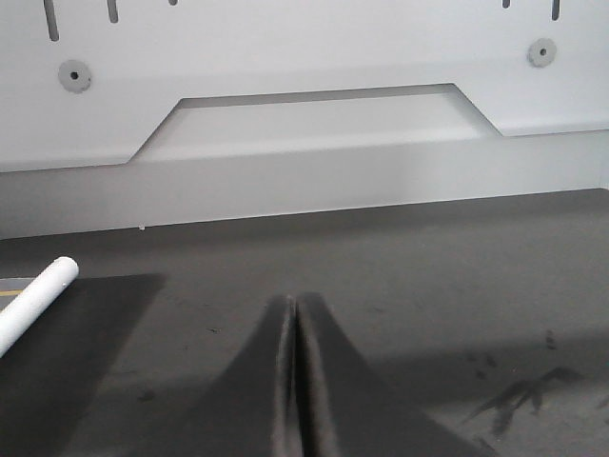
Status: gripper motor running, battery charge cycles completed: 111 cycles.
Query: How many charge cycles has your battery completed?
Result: My battery has completed 111 charge cycles.
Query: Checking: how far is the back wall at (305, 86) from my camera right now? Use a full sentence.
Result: The range from the camera to the back wall at (305, 86) is 86.5 centimeters.
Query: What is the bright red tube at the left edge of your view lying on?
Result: The tube at the left is white, not red, and it is lying on a dark surface.
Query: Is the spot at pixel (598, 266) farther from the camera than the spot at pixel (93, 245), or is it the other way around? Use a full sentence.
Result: Given the spot at pixel (598, 266) and the spot at pixel (93, 245), the farther one from the lens is the spot at pixel (93, 245).
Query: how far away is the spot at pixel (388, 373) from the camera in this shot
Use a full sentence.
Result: Along the camera's viewing axis, the spot at pixel (388, 373) is 44.2 centimeters out.
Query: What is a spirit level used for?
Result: A spirit level is used to check whether a surface is perfectly horizontal or vertical.
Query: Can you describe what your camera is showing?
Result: I see a dark, marked flat surface with a white cylinder at the left, a pale panel with a wide recessed section behind it, and a blurry dark upright shape close to the camera.
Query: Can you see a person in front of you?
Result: No, there is no person in view.
